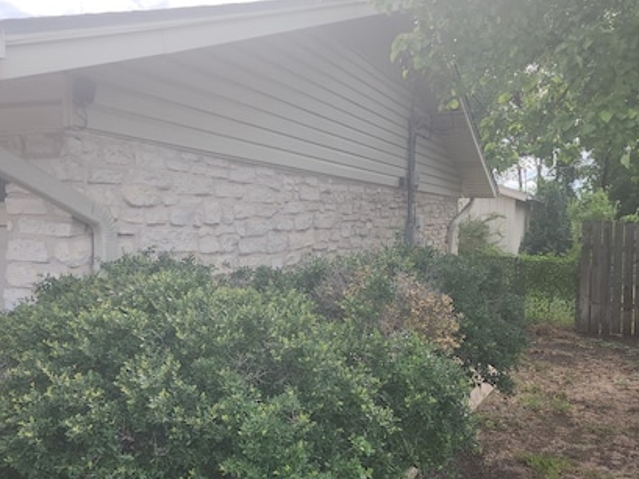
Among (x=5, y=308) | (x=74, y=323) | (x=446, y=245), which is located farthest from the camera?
(x=446, y=245)

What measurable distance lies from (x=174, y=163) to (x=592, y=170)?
2634cm

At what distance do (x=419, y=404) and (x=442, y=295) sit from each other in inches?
63.4

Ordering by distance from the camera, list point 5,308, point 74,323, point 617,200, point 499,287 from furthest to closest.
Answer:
point 617,200 > point 499,287 > point 5,308 > point 74,323

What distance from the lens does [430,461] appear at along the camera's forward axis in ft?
9.61

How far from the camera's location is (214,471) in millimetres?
2260

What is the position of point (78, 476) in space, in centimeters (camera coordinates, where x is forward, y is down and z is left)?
(207, 81, 82)

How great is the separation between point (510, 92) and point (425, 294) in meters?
3.62

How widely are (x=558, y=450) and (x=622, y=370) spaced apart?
11.2 ft

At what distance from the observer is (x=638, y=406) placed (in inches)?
240

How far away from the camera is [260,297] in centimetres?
328

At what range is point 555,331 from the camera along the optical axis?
10.1 meters

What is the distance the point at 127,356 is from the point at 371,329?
1507 millimetres

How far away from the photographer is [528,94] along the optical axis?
26.0ft

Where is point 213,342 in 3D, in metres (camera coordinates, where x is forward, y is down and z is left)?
(2.55, 0.43, 0.44)

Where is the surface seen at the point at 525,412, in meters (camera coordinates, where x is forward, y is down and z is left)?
(5.77, 1.65, -1.96)

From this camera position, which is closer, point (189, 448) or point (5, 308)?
point (189, 448)

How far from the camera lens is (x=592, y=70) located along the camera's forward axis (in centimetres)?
485

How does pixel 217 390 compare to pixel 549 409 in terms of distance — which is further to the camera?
pixel 549 409

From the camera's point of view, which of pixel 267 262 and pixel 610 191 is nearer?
pixel 267 262

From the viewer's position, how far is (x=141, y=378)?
227cm

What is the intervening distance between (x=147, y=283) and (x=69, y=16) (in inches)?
78.4

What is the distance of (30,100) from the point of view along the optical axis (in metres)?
3.89
